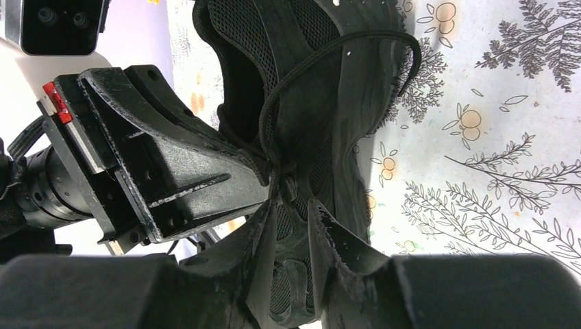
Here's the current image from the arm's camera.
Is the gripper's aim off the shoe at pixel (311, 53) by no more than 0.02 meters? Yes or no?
no
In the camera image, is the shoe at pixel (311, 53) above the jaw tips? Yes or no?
yes
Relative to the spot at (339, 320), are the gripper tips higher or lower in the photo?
higher
